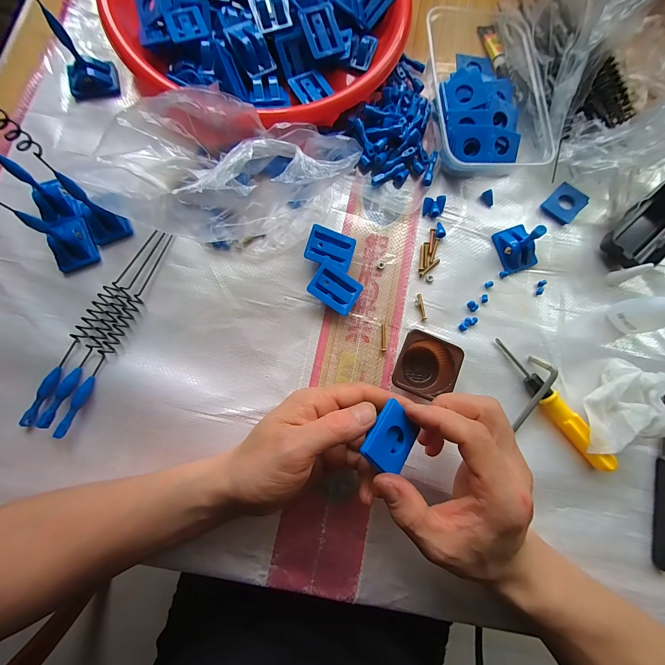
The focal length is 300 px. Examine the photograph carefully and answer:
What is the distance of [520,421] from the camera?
0.28m

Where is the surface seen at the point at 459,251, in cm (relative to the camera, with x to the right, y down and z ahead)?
(12.9, -8.3, 30.7)

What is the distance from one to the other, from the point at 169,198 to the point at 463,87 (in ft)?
0.99

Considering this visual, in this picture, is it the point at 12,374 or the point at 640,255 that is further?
the point at 640,255

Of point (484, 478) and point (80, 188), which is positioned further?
point (80, 188)

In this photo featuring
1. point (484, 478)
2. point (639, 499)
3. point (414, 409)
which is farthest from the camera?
point (639, 499)

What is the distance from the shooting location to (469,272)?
0.30 m

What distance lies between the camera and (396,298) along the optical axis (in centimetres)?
29.3

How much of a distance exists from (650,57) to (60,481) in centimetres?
71.8

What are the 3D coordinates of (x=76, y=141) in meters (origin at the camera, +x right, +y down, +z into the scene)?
(-0.255, -0.190, 0.301)

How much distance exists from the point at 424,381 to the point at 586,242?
0.23 meters

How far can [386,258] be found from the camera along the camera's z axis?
30.0 cm

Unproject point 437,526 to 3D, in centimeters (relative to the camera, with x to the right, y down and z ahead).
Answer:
(6.4, 11.9, 18.4)

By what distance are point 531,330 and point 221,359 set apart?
301 millimetres

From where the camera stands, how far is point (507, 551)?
0.597 feet

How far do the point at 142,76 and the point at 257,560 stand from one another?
0.45 metres

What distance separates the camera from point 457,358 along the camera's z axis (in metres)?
0.27

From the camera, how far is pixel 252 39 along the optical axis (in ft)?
0.94

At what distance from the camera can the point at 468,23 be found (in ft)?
1.16

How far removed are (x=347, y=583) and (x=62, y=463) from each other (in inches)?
10.25

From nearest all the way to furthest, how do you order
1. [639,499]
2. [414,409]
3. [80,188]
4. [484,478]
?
[484,478], [414,409], [80,188], [639,499]

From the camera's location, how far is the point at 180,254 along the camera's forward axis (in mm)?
289

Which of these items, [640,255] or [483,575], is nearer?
[483,575]
